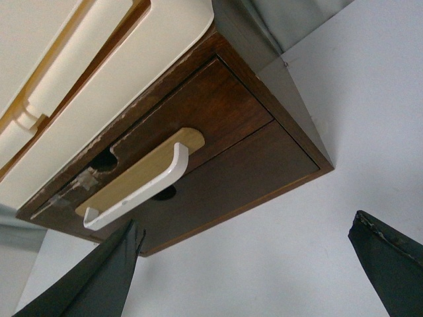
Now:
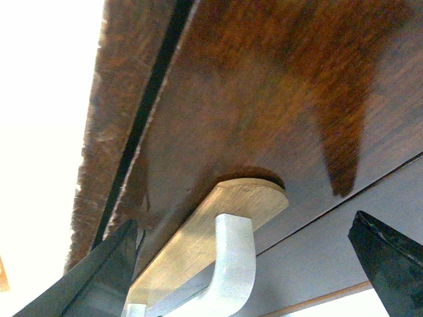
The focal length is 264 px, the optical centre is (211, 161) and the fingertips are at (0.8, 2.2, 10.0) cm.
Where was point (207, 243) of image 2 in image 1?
[163, 158]
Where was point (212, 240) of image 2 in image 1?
[167, 157]
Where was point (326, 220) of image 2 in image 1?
[218, 158]
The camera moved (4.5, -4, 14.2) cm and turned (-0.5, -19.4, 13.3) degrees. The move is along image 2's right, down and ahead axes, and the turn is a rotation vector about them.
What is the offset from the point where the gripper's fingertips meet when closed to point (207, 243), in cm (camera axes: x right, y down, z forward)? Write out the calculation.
In image 1: (163, 158)
Lens distortion: small
Without the rotation = (163, 158) rotated by (0.5, 19.4, -13.3) degrees = (253, 156)
Disparity in y = 156 - 243 = -87 px
Pixels from centre = 156 - 161 = -5 px
Depth = (focal length × move down - pixels from centre × move ahead) / disparity = (264 × (-4) - (-5) × 14.2) / (-87) = (-1056 - (-71)) / (-87) = -985 / (-87) = 11.3 cm
Right of the camera = (x - centre x) × depth / focal length = (207 - 211) × 11.3 / 264 = -0.2 cm
Down from the camera = (y - centre y) × depth / focal length = (243 - 161) × 11.3 / 264 = 3.5 cm
From the fingertips = (right, down, depth) - fingertips = (-0.2, 3.5, 11.3) - (0.8, 2.2, 10.0) = (-1.0, 1.3, 1.3) cm
Between the fingers? no
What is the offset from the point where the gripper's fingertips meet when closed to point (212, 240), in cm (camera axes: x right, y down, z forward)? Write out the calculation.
In image 1: (167, 157)
Lens distortion: small
Without the rotation = (167, 157) rotated by (0.5, 19.4, -13.3) degrees = (256, 154)
Disparity in y = 154 - 240 = -86 px
Pixels from centre = 154 - 161 = -7 px
Depth = (focal length × move down - pixels from centre × move ahead) / disparity = (264 × (-4) - (-7) × 14.2) / (-86) = (-1056 - (-99.4)) / (-86) = -956.6 / (-86) = 11.1 cm
Right of the camera = (x - centre x) × depth / focal length = (212 - 211) × 11.1 / 264 = 0.0 cm
Down from the camera = (y - centre y) × depth / focal length = (240 - 161) × 11.1 / 264 = 3.3 cm
From the fingertips = (right, down, depth) - fingertips = (0.0, 3.3, 11.1) - (0.8, 2.2, 10.0) = (-0.8, 1.1, 1.1) cm
Between the fingers? maybe
